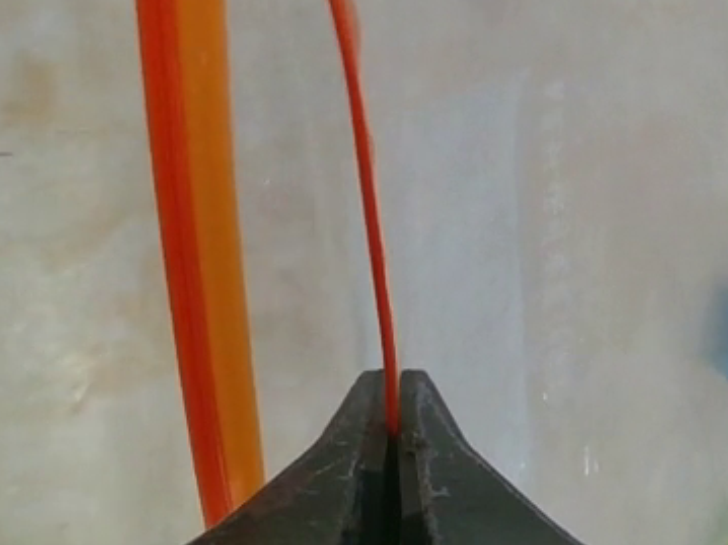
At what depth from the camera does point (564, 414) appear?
0.294m

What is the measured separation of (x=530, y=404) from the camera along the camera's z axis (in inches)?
11.45

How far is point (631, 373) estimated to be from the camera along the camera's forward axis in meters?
0.296

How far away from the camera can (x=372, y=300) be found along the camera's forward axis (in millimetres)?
275

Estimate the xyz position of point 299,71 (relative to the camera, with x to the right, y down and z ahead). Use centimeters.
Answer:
(-1.9, -5.9, 25.9)

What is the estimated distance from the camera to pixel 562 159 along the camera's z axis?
27.9 centimetres

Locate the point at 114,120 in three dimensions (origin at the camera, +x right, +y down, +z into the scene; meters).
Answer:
(-0.070, -0.043, 0.252)

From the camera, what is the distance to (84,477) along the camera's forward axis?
0.877 ft

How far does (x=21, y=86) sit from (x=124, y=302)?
2.62 inches

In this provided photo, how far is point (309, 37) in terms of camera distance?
0.258 metres

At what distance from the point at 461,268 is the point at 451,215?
0.017 m

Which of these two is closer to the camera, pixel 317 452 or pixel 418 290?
pixel 317 452

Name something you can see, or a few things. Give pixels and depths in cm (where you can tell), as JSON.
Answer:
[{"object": "bag", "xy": [694, 75], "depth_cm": 28.2}, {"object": "zipper", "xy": [179, 177]}]

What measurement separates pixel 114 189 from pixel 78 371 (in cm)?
5.5

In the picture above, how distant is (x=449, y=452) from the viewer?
10.6 centimetres

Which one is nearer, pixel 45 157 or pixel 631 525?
pixel 45 157

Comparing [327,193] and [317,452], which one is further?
[327,193]

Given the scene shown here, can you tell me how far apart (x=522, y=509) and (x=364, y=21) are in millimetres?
199
